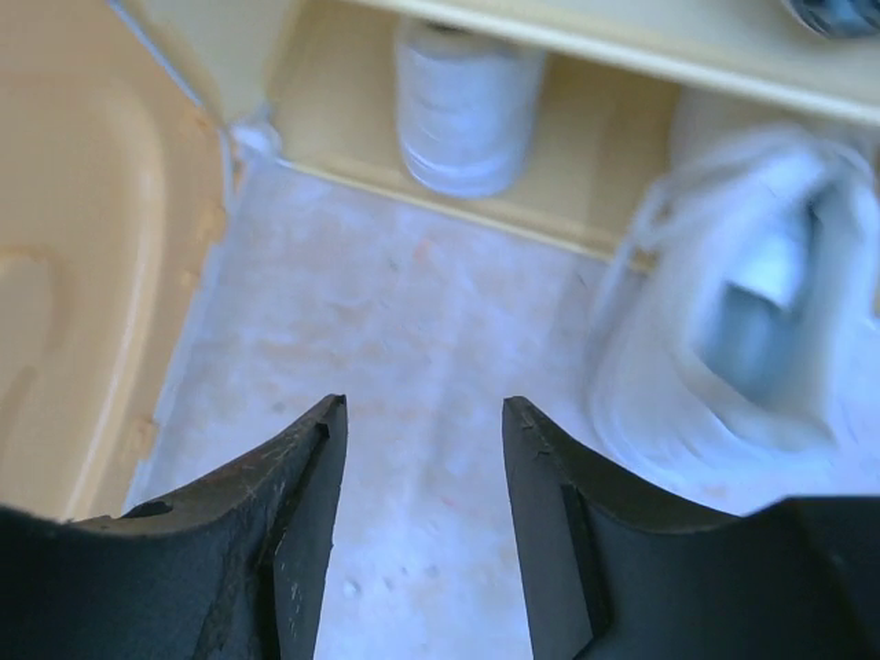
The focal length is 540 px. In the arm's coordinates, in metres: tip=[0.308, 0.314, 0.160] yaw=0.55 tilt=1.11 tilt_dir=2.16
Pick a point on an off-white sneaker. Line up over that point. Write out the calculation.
Off-white sneaker: at (734, 344)
Going straight down, the gripper lands at: (453, 435)
Gap right in the image: about 0.120 m
Gap up in the image: about 0.033 m
Image right, in the arm's axes = (cos(yaw), sin(yaw)) = (cos(0.55), sin(0.55)) = (0.853, 0.523)
Image up, in the arm's axes = (-sin(yaw), cos(yaw)) = (-0.523, 0.853)
Move = gap right * image right + gap up * image up = 0.120 * (0.853, 0.523) + 0.033 * (-0.523, 0.853) = (0.085, 0.091) m
New position = tip + move = (0.308, 0.314) + (0.085, 0.091) = (0.393, 0.405) m
Length of the move = sqrt(0.085^2 + 0.091^2) = 0.125 m
Already lined up (within 0.02 m)? 0.125 >= 0.02, so no
